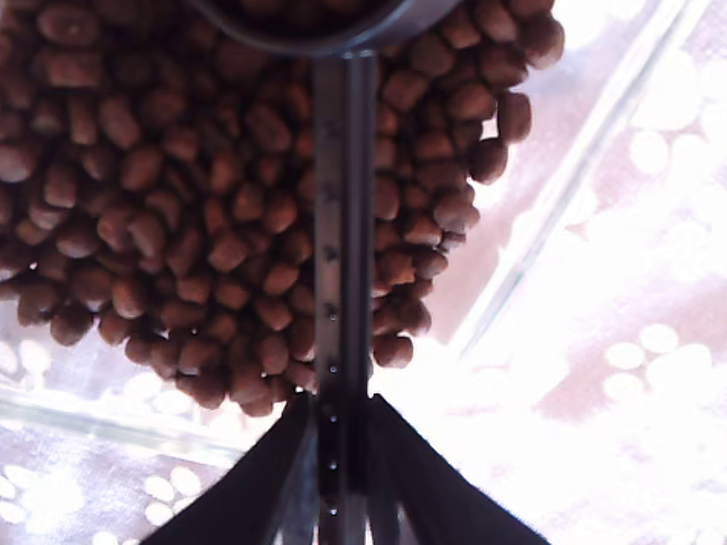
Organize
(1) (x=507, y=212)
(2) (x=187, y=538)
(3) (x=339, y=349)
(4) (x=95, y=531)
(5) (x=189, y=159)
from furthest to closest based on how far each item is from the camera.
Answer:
1. (4) (x=95, y=531)
2. (1) (x=507, y=212)
3. (5) (x=189, y=159)
4. (3) (x=339, y=349)
5. (2) (x=187, y=538)

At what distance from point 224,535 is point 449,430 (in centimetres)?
16.4

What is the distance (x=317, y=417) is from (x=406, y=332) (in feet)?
0.14

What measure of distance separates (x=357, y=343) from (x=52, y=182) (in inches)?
2.75

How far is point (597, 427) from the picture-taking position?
241 mm

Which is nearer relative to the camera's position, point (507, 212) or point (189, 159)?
point (189, 159)

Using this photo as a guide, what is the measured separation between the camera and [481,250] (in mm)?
202

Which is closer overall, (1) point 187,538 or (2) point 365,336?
(1) point 187,538

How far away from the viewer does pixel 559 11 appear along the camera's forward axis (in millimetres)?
170

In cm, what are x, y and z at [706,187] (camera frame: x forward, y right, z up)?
(19.8, 9.5, 2.4)

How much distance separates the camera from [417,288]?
0.15 metres

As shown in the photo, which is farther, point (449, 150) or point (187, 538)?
point (449, 150)

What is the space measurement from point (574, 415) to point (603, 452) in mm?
22

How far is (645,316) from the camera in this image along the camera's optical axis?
219 millimetres

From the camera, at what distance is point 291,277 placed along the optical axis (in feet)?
0.48

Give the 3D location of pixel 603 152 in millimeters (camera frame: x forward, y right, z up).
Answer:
(190, 64, 32)

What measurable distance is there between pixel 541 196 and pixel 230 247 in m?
0.10

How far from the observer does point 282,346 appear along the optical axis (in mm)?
153

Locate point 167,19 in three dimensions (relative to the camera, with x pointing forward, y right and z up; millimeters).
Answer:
(137, -39, 51)

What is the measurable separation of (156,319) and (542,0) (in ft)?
0.33

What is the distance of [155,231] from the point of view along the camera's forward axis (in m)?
0.14

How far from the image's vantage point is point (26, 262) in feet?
0.48

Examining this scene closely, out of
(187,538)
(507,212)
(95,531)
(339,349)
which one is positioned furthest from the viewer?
(95,531)
